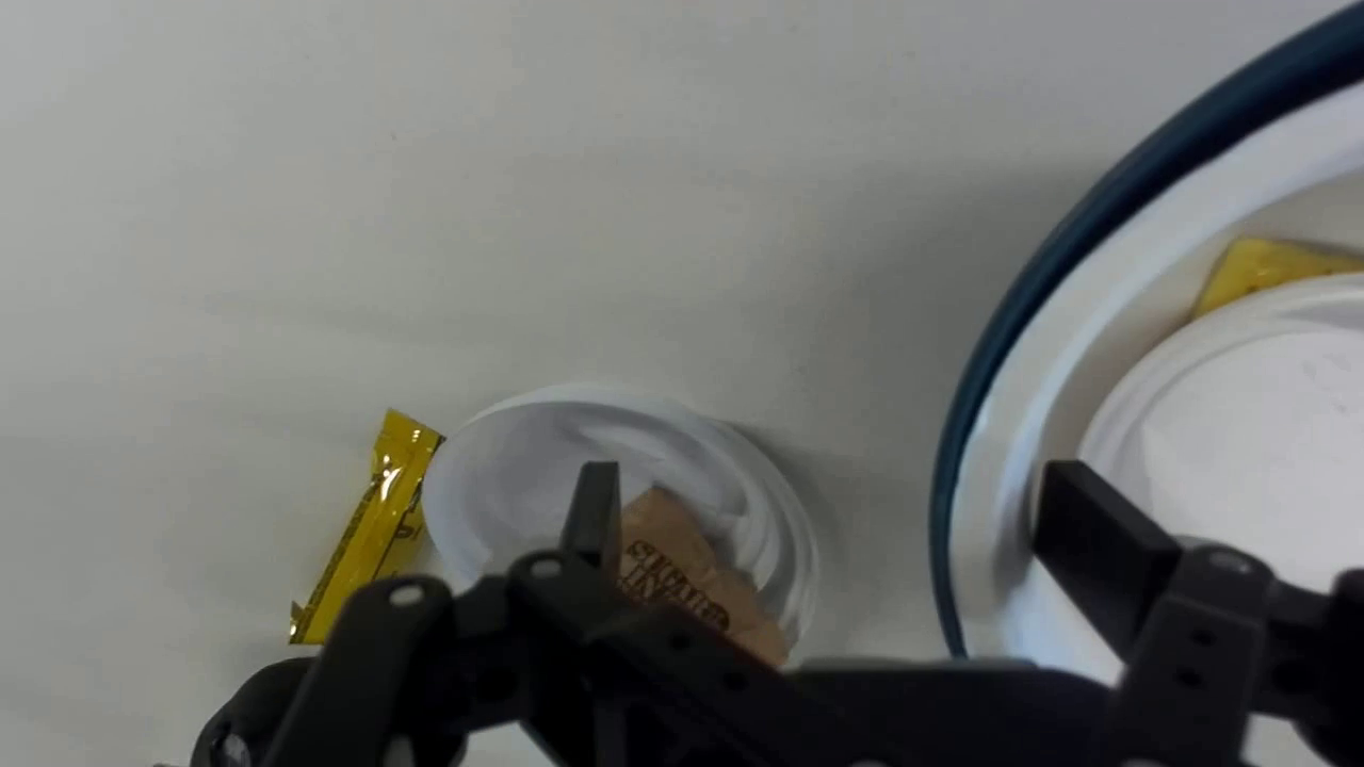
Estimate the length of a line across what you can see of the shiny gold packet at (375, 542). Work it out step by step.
Actual size ≈ 2.5 cm
Endpoints: (346, 528), (413, 561)
Apparent size = √((413 - 346)² + (561 - 528)²) = 75 px
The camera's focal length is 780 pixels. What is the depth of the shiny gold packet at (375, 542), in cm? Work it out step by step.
Depth = focal length × actual size / apparent size = 780 × 2.5 / 75 = 26.0 cm
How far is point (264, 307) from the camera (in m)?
0.26
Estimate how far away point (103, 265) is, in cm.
27.0
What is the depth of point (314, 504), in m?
0.28
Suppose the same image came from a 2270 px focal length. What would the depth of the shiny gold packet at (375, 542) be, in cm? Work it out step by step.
Depth = focal length × actual size / apparent size = 2270 × 2.5 / 75 = 75.7 cm
